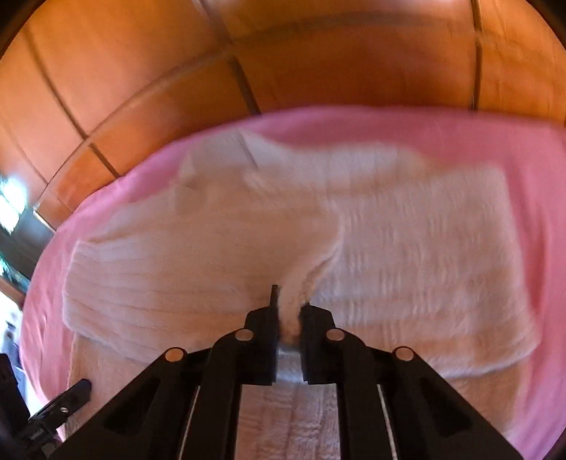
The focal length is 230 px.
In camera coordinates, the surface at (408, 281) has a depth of 120 mm.
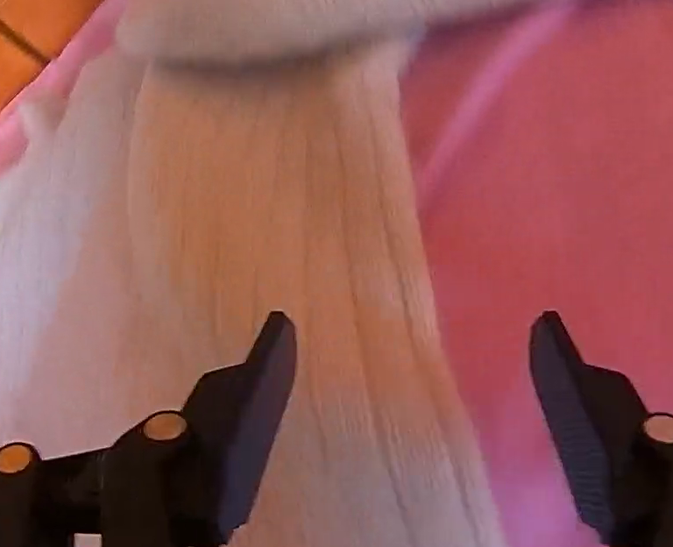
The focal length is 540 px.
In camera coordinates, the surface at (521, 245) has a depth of 165 mm.
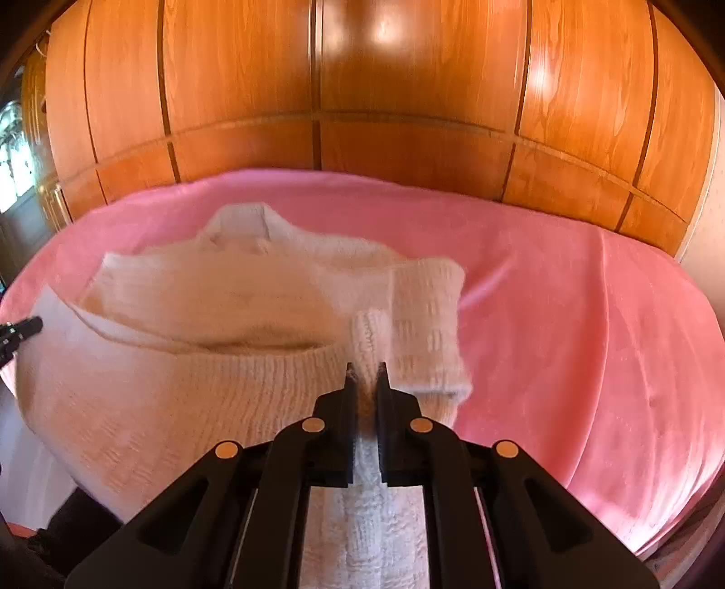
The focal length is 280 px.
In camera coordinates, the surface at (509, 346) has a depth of 227 mm.
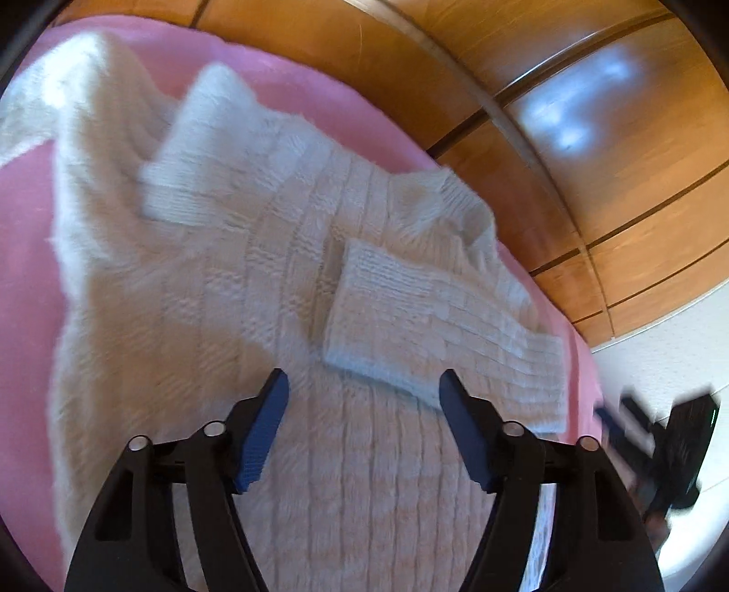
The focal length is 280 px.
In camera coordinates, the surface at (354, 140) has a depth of 267 mm.
